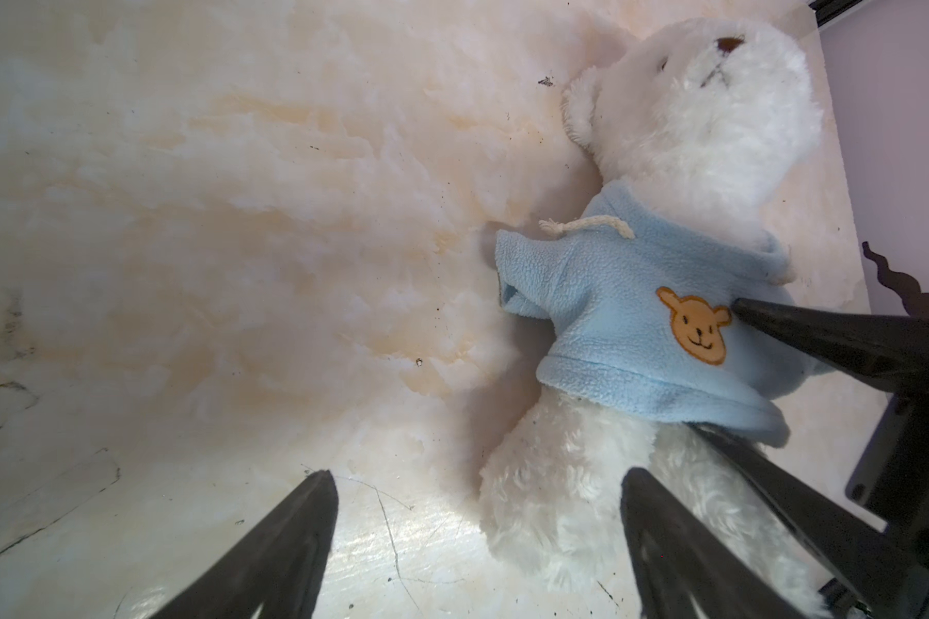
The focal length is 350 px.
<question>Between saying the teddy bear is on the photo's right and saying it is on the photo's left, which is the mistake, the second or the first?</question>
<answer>the second</answer>
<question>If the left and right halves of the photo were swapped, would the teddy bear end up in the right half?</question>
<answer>no</answer>
